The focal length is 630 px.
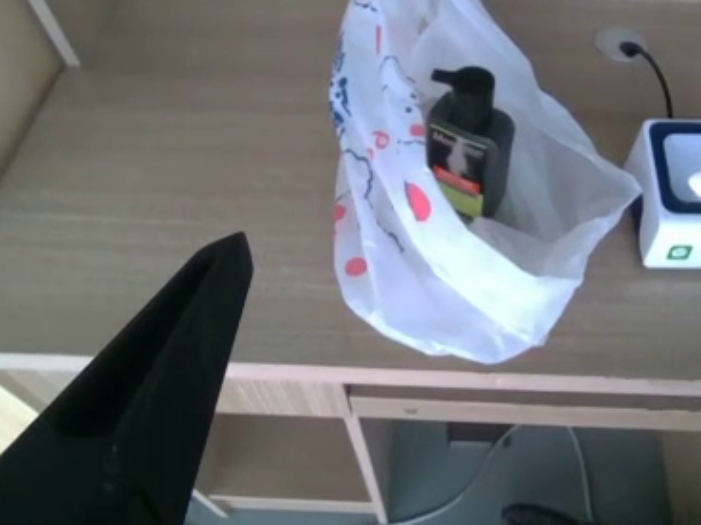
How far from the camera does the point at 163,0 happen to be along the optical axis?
0.738 m

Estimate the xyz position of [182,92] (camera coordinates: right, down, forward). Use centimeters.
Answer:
(-16.4, -16.5, 64.9)

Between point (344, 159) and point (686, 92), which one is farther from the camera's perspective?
point (686, 92)

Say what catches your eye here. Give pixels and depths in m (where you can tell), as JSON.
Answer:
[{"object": "shopping bag", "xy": [453, 188]}, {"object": "scanner", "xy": [694, 188], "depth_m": 0.459}]

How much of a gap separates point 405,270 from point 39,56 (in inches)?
17.48

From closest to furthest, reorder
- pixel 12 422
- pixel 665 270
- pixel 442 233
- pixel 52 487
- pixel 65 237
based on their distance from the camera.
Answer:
pixel 52 487 → pixel 442 233 → pixel 665 270 → pixel 65 237 → pixel 12 422

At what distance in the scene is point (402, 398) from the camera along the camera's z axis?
0.542 meters

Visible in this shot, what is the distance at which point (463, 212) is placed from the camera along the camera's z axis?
1.729ft

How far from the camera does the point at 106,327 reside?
1.643 feet

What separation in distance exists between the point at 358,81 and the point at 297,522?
82.2 cm

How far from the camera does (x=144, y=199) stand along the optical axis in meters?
0.570

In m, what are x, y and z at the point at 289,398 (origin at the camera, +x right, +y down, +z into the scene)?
(-0.054, 0.117, 0.559)

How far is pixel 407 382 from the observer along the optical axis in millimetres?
466

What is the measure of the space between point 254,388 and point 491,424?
2.265 feet

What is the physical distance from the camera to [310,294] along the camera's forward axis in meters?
0.500

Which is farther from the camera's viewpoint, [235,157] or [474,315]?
[235,157]

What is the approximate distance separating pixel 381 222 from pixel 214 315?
0.349m

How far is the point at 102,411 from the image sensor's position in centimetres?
9.1
